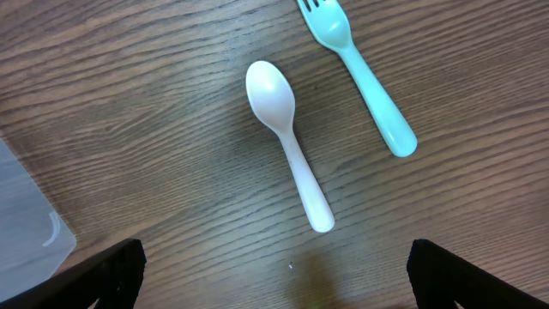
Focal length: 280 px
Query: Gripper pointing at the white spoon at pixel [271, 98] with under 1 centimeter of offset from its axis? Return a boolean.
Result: false
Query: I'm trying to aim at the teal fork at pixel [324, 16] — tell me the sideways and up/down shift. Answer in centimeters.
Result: right: 3.5 centimeters / up: 7.7 centimeters
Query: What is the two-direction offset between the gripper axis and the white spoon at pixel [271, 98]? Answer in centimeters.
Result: left: 0.1 centimeters / up: 2.3 centimeters
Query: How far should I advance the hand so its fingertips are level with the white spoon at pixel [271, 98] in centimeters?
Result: 12.9 centimeters
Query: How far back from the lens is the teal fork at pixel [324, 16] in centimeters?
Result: 19.0 centimeters
